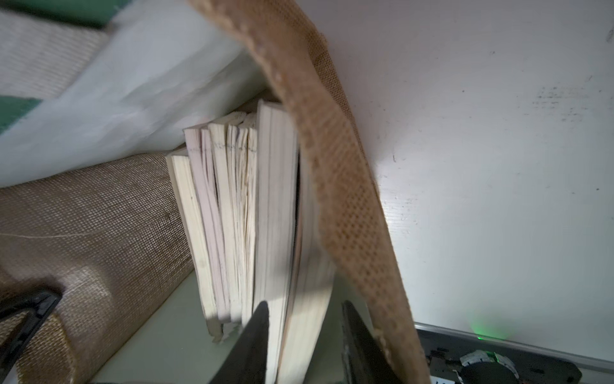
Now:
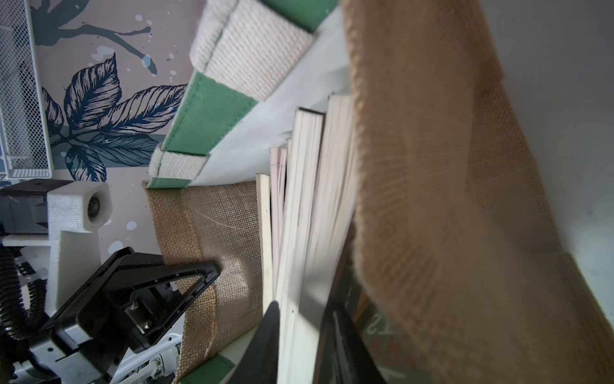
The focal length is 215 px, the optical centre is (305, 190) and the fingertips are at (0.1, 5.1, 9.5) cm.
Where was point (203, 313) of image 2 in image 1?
[49, 353]
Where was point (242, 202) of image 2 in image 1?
[70, 198]
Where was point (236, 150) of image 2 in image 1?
[30, 143]
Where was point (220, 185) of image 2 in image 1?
[20, 184]
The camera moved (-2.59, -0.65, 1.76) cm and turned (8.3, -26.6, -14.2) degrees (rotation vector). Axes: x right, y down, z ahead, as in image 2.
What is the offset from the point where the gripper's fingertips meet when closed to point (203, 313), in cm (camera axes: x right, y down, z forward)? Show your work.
In image 1: (49, 353)
Lens distortion: small, but non-square pixels can throw off triangulation
Depth by eye ≈ 21.8 cm
Right of the camera ≈ -10.3 cm
Down from the camera ≈ 11.7 cm
Offset = (right, down, depth) - fingertips = (-10.3, 11.7, 21.8) - (0.1, 5.1, 9.5) = (-10.4, 6.6, 12.3) cm
Between the fingers? no
